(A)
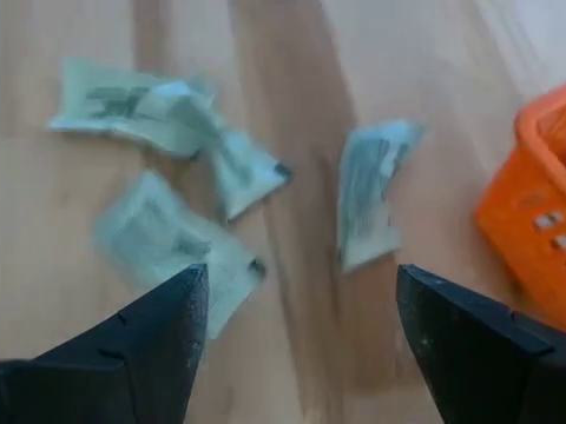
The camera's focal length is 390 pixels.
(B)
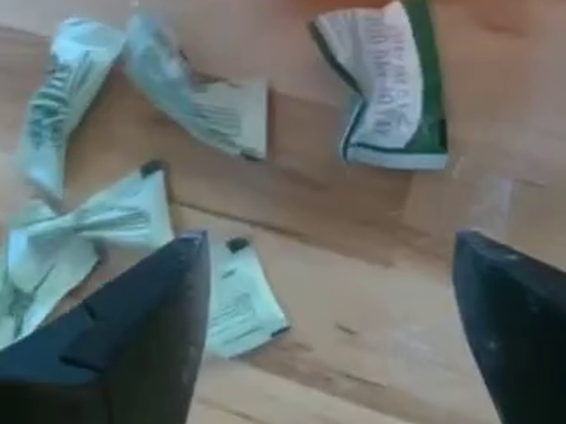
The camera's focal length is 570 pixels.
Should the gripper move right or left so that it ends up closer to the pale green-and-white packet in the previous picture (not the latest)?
left
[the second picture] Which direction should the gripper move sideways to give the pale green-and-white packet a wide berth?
left
